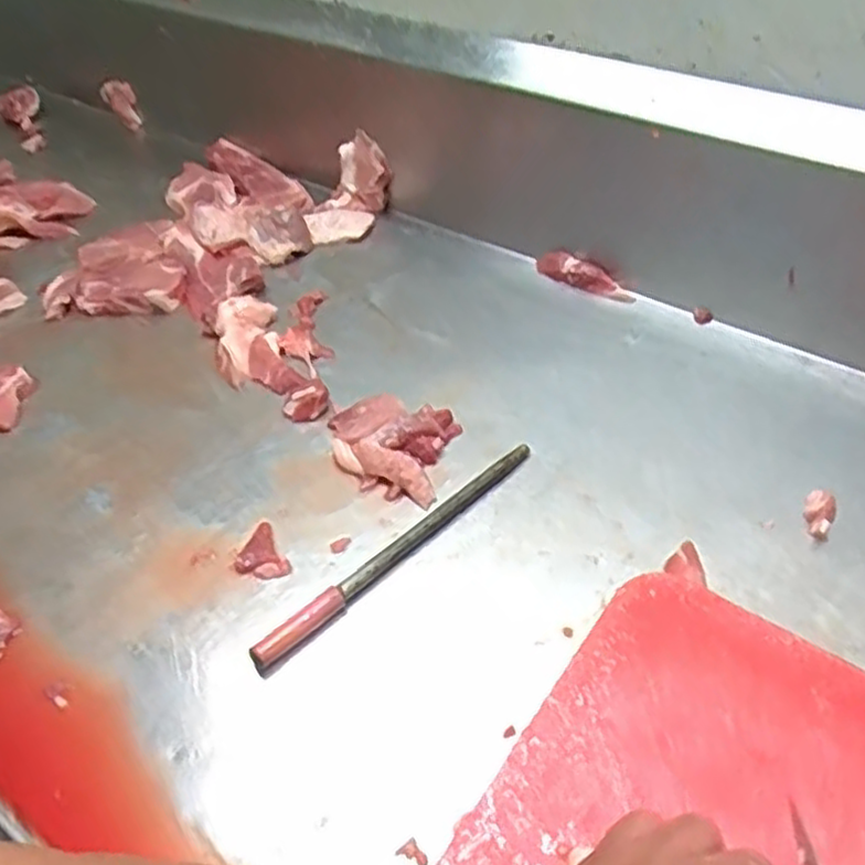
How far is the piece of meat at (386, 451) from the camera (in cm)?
66.0
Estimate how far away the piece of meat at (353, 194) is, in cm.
91.1
